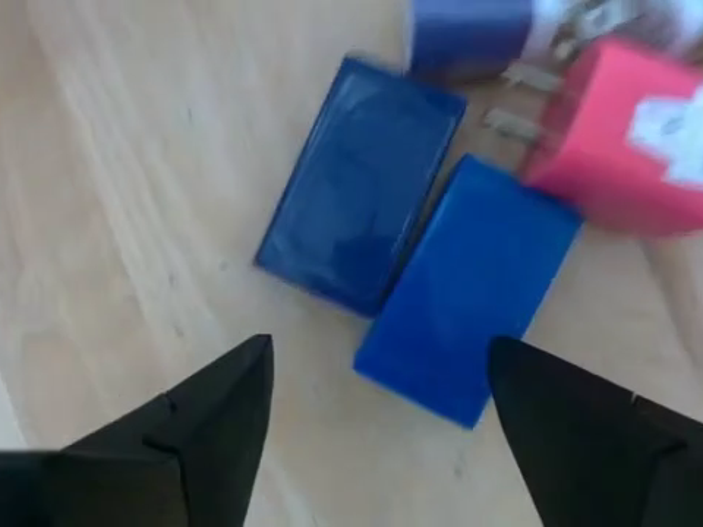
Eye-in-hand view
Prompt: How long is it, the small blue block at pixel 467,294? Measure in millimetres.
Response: 58

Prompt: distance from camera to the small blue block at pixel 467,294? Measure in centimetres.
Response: 11.6

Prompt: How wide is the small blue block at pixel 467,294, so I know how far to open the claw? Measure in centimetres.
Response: 3.3

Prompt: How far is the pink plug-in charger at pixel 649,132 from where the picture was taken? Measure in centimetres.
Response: 9.7

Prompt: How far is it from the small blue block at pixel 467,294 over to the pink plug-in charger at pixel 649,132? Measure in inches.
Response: 2.0

